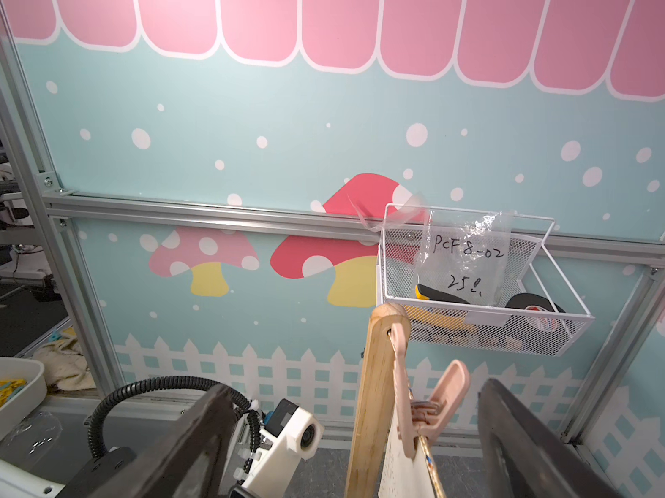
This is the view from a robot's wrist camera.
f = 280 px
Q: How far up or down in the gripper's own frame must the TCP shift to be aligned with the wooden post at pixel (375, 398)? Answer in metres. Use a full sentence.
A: The gripper's vertical error to the wooden post at pixel (375, 398), expressed in its own frame, is 0.108 m down.
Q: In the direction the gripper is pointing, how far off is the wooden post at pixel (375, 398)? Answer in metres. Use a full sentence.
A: Along the tool axis, the wooden post at pixel (375, 398) sits beyond the tool tip by 0.084 m.
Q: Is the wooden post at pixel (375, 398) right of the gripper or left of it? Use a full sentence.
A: With the gripper as reference, the wooden post at pixel (375, 398) sits to the right.
